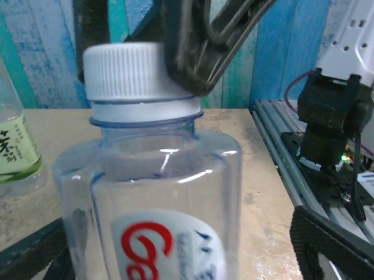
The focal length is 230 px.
Lining my fingers up with the metal rail @ (282, 158) takes a sideways move of 17 centimetres to the right.
Compared with the jaws, the green-label bottle @ (15, 145) is off to the left.
